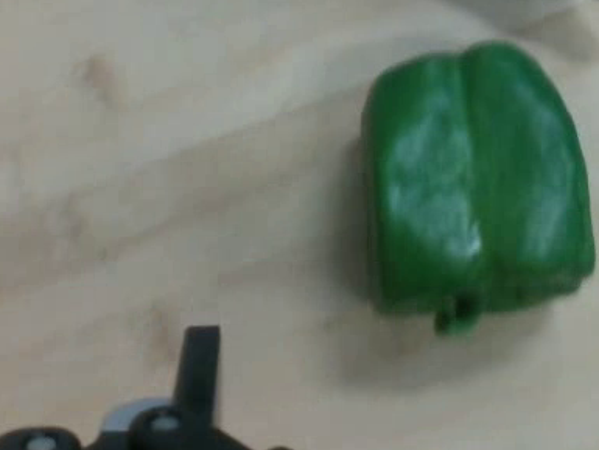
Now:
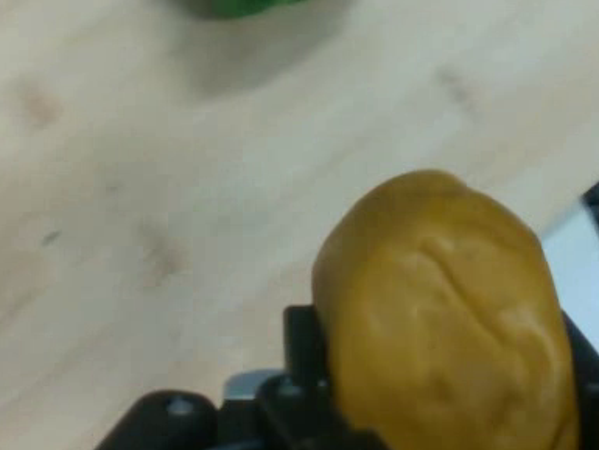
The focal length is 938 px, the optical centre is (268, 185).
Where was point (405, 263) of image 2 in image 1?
out of view
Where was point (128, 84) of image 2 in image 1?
[263, 348]
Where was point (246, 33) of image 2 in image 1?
[405, 330]
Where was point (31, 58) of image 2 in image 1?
[175, 288]
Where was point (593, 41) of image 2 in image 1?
out of view
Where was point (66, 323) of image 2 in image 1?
out of view
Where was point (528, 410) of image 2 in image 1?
out of view
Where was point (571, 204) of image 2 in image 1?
out of view
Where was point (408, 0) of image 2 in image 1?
out of view
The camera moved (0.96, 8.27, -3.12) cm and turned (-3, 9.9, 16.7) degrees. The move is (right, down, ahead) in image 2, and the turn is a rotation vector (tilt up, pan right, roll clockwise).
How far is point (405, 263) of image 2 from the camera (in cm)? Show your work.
Match in image 1: out of view, so can't triangulate
Depth by eye ≈ 15.5 cm
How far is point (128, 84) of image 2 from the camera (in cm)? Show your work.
Match in image 1: (263, 348)
Lens distortion: small
With the camera's turn undone = (263, 348) rotated by (3, -9.9, -16.7) degrees = (143, 318)
Disparity in y = 318 - 84 = 234 px
Pixels from centre = 318 - 185 = 133 px
Depth = (focal length · move down - pixels from centre · move ahead) / disparity = (938 · 8.27 - 133 · (-3.12)) / 234 = (7757.26 - (-414.96)) / 234 = 8172.22 / 234 = 34.9 cm
